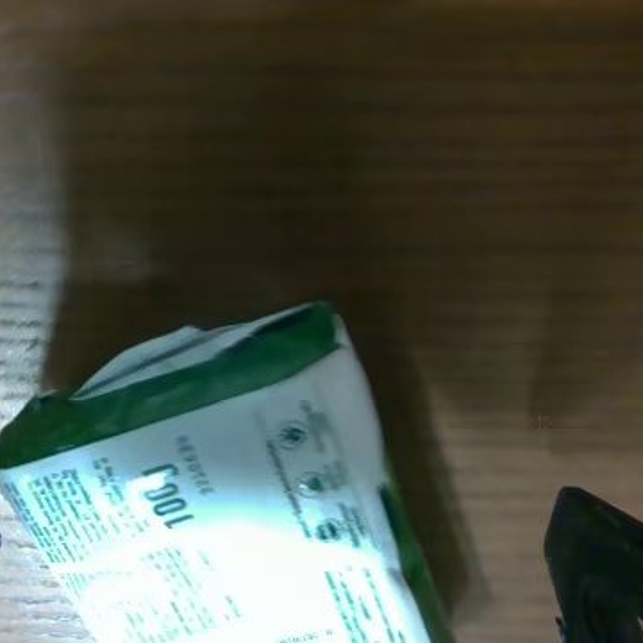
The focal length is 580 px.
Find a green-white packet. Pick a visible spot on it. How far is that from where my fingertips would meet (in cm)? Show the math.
Where the fingertips would meet: pixel (259, 531), depth ≈ 9.5 cm
Green-white packet: pixel (192, 474), depth ≈ 8.0 cm
Forward = object depth - fingertip depth = 8.0 - 9.5 = -1.5 cm
Right of the fingertips ≈ -0.9 cm
Down from the fingertips ≈ -1.3 cm
Total distance = sqrt(forward^2 + right^2 + down^2) = sqrt((-1.5)^2 + (-0.9)^2 + (-1.3)^2) = 2.2 cm
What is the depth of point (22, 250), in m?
0.101
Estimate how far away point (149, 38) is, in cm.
8.8
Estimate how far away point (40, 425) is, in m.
0.087
